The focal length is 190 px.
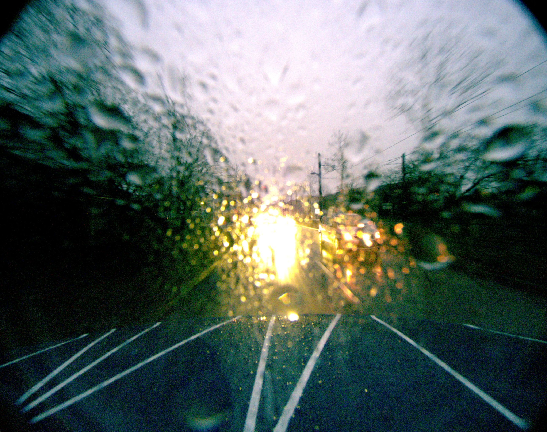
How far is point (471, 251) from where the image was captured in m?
7.38

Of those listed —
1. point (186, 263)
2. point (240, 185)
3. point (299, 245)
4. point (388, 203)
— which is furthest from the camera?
point (388, 203)

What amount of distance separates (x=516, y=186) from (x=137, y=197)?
132 ft

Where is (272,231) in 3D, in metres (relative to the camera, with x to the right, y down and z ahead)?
(-0.15, 1.14, 16.80)

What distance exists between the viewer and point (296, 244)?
11.2 m

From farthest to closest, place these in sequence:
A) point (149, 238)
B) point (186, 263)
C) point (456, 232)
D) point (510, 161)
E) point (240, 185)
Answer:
point (510, 161) → point (240, 185) → point (456, 232) → point (149, 238) → point (186, 263)

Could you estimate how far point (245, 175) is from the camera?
3785 centimetres

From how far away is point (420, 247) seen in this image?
8.19m

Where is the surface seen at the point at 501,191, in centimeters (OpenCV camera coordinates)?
(3031, -351, 2564)

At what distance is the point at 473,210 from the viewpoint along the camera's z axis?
84.3 ft

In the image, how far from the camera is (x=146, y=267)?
4.79m

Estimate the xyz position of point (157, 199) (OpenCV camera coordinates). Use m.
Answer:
(-27.79, -4.55, 45.80)

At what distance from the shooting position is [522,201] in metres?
22.0

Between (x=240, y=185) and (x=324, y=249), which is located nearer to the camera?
(x=324, y=249)

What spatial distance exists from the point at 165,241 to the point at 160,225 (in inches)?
92.0

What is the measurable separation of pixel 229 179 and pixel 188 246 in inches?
1050

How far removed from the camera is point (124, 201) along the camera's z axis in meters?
8.81

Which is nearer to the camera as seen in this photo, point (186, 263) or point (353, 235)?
point (186, 263)

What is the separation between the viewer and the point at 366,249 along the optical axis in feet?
25.7

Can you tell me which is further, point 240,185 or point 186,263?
point 240,185

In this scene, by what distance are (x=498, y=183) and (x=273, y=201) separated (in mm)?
31780

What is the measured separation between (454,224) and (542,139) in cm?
1169

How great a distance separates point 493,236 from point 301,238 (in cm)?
1177
